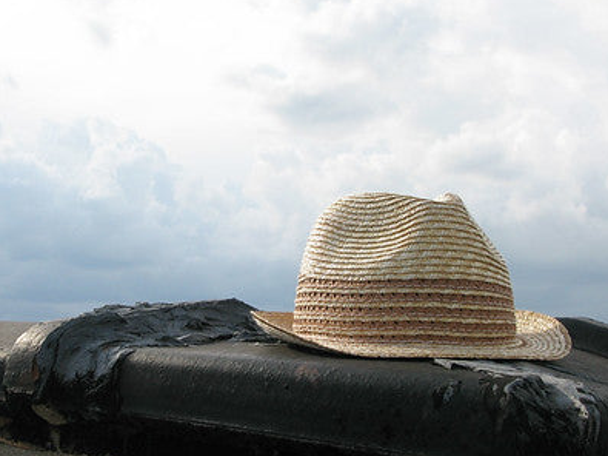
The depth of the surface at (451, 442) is 88.6 cm.
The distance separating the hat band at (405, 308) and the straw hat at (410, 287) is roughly 2.1 cm.
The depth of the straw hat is 115.1 cm.
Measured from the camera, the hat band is 114.2 cm away.
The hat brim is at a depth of 116.9 cm.
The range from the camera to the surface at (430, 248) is 117.6 cm.
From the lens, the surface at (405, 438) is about 90.4 cm away.
